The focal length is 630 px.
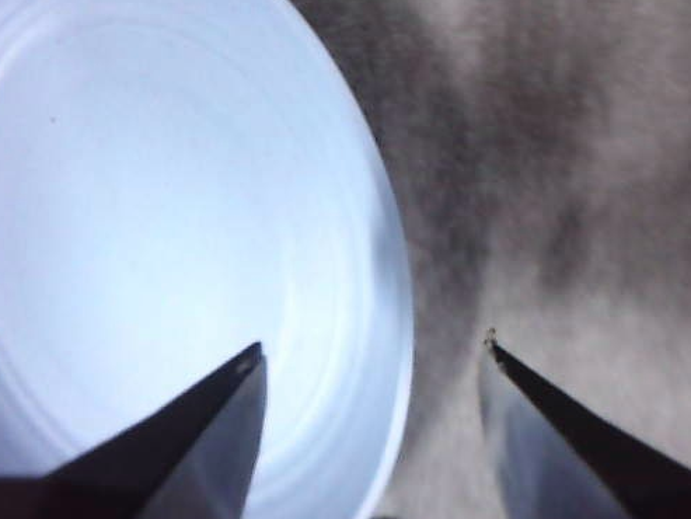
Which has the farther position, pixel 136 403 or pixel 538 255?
pixel 136 403

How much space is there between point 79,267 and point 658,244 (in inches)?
6.70

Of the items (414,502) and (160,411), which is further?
(414,502)

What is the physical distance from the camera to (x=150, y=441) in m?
0.09

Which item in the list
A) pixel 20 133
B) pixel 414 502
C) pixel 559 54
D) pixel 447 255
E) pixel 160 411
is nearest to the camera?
pixel 160 411

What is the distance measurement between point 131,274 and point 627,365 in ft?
0.47

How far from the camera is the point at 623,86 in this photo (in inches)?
5.24

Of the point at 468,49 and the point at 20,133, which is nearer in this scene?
the point at 468,49

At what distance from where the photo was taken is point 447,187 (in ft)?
0.51

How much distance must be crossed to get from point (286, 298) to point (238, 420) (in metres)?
0.07

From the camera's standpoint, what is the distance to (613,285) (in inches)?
5.64

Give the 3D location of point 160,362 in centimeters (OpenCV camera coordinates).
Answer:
(-5.7, 3.2, 20.2)

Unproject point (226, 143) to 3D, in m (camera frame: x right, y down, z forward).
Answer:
(-0.033, -0.032, 0.176)

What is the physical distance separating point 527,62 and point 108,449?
0.375ft

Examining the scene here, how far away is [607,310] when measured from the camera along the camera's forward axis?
0.475 ft

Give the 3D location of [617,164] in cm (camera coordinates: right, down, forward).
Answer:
(6.0, -2.1, 13.7)

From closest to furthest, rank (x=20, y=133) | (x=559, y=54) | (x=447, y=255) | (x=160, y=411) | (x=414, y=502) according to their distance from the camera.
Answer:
1. (x=160, y=411)
2. (x=559, y=54)
3. (x=447, y=255)
4. (x=414, y=502)
5. (x=20, y=133)

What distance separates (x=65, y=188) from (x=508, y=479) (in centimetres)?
16.1

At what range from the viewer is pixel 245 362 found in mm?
118

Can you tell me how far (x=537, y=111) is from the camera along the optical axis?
0.14 meters

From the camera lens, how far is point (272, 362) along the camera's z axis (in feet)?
0.60

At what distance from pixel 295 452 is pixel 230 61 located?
4.34 inches

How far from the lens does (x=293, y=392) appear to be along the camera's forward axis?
183 millimetres
